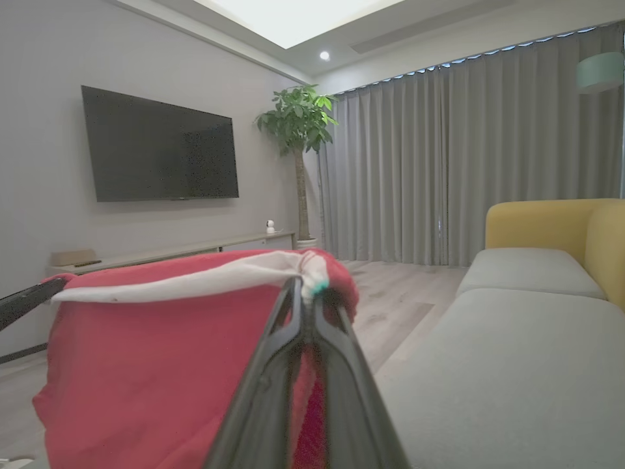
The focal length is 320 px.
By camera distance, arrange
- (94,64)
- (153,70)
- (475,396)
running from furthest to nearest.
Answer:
(153,70) → (94,64) → (475,396)

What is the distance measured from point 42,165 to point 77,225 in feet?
1.281

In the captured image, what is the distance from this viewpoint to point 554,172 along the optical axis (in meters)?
2.909

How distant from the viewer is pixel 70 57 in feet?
6.614

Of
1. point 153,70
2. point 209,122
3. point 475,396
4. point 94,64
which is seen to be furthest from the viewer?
point 209,122

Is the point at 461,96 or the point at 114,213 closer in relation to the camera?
the point at 114,213

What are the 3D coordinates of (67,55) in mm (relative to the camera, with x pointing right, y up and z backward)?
(-1534, 1121, -2005)

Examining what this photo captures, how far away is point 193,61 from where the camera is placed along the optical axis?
2.747 meters

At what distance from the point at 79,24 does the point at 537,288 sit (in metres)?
2.975

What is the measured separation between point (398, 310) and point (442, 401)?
1.603 m

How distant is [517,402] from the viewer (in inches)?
22.98

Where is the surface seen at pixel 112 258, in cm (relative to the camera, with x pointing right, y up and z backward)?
(-131.0, -16.0, -206.0)

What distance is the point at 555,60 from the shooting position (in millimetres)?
2855

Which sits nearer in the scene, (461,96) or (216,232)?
(216,232)

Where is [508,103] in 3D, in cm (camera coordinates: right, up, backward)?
(181.9, 120.8, -307.0)

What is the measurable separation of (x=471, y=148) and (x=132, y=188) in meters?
3.058

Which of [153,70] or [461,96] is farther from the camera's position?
[461,96]

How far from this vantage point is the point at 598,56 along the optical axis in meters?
2.241

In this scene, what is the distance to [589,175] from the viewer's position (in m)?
2.770

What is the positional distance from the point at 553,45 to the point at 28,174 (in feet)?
13.395

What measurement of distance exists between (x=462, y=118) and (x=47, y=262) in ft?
12.008

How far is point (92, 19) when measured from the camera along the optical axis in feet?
6.966

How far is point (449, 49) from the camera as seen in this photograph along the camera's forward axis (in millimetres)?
3281
